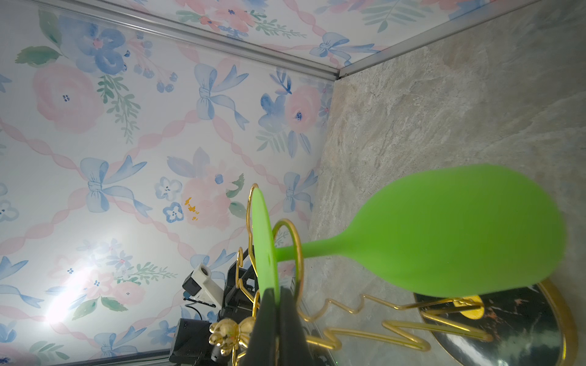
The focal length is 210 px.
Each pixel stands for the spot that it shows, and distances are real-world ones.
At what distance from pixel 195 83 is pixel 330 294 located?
0.686 m

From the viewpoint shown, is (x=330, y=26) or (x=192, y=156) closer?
(x=330, y=26)

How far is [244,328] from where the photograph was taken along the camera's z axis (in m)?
0.178

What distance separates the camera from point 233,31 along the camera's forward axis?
1.732ft

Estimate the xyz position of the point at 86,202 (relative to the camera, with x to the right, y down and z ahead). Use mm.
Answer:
(-521, 51, 562)

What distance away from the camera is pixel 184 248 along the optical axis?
0.672 metres

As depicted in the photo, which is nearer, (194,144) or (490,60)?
(490,60)

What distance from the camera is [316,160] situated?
2.463 ft

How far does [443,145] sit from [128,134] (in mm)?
714

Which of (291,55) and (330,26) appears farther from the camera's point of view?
(291,55)

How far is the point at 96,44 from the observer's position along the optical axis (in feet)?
1.676

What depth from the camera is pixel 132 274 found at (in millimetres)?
646

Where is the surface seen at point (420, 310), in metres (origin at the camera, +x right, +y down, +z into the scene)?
(0.225, 0.187, 0.320)

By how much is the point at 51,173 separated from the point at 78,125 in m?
0.135

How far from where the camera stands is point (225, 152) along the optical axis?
65.1 cm

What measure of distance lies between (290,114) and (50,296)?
2.896 ft

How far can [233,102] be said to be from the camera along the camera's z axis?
0.629m

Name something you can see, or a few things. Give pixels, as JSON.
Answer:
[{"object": "green spatula", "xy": [444, 234]}]
